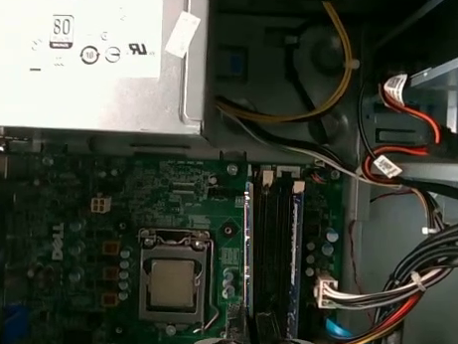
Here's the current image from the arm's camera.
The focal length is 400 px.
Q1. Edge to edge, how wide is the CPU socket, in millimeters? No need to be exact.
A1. approx. 49 mm

